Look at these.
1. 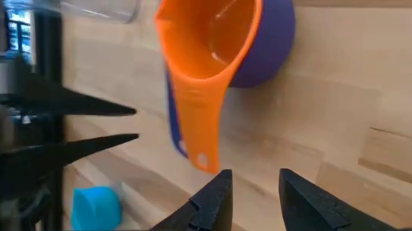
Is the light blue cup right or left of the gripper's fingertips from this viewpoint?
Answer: left
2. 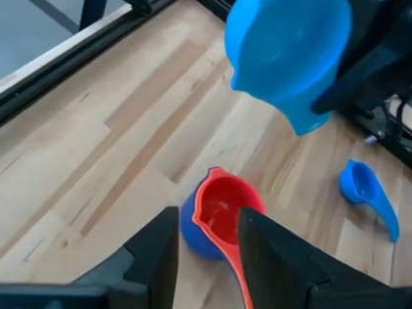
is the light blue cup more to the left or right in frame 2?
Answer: right
